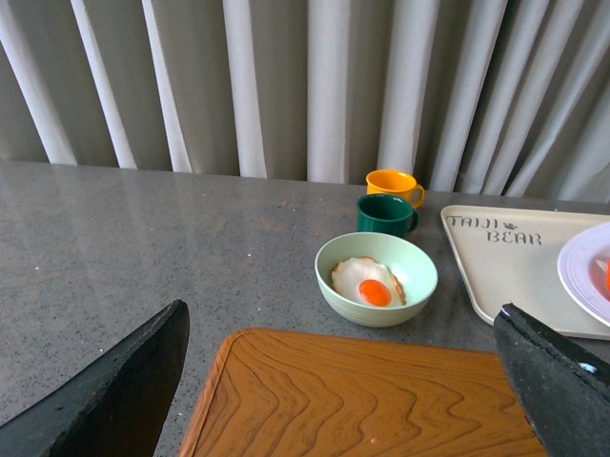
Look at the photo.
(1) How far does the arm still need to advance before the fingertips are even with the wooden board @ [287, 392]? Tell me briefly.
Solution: 13.7 centimetres along the approach axis.
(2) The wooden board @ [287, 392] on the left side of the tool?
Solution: yep
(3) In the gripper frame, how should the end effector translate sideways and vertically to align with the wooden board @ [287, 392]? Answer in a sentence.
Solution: The gripper should go 2.3 centimetres left and 21.2 centimetres down.
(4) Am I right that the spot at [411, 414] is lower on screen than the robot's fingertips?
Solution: Yep.
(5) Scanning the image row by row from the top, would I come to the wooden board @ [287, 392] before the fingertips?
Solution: Nope.
